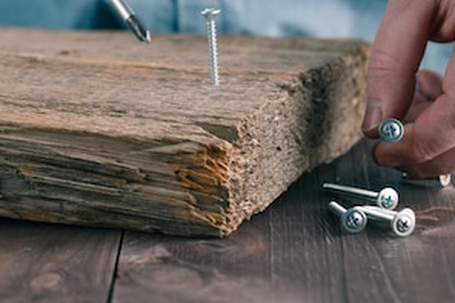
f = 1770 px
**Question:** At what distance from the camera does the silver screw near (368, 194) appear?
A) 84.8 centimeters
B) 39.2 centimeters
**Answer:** A)

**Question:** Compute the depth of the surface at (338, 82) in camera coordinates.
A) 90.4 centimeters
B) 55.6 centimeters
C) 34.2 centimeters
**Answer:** A)

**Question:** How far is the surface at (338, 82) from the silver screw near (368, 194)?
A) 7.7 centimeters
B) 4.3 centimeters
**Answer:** A)

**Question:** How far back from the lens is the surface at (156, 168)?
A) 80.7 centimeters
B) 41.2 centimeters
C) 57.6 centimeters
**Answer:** A)

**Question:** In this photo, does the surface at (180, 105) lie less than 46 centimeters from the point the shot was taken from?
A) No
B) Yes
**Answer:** A)

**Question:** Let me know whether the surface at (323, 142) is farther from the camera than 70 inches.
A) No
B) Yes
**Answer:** A)

